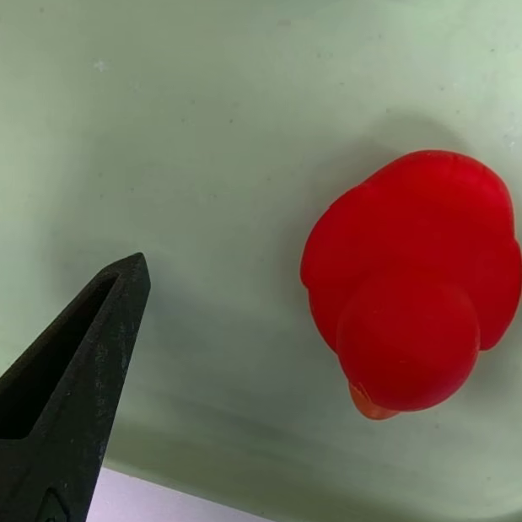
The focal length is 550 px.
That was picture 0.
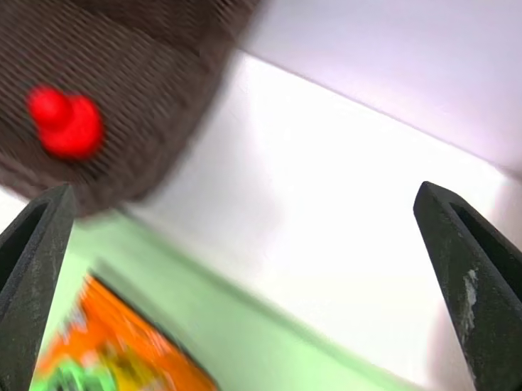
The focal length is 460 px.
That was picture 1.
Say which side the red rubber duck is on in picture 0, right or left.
right
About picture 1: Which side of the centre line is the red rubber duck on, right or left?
left
